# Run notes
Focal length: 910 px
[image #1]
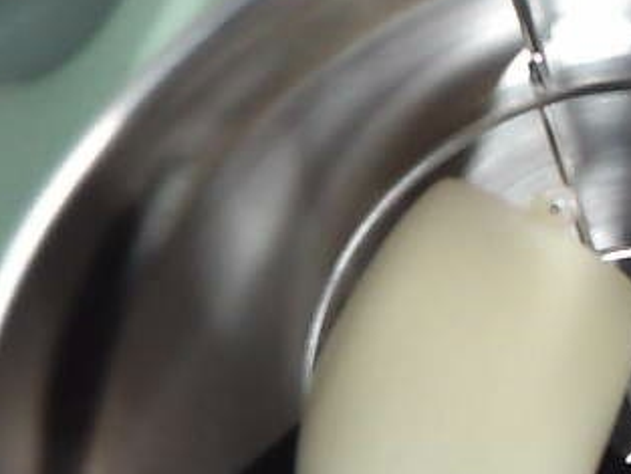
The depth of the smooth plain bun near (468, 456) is 90 millimetres.
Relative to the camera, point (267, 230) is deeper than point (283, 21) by 30 millimetres.
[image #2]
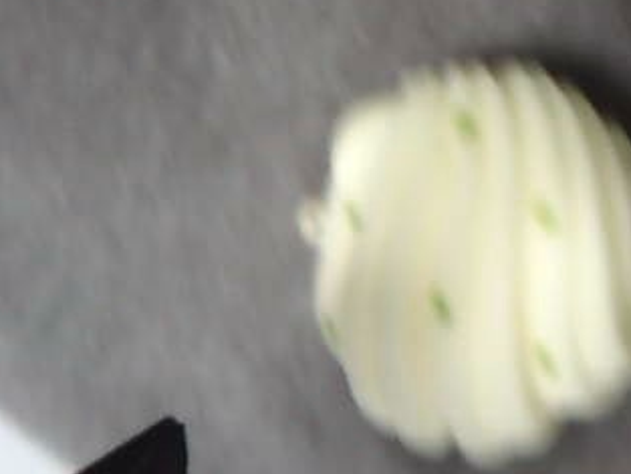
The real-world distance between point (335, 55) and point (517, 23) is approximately 31 millimetres.
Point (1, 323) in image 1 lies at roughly 93 millimetres from the camera.
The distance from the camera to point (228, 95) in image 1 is 97 millimetres.
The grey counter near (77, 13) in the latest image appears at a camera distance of 163 millimetres.
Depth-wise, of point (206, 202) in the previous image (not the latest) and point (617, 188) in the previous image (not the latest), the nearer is point (206, 202) in the previous image (not the latest).
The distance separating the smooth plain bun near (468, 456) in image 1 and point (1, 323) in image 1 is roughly 47 millimetres.
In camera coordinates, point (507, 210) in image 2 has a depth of 125 millimetres.
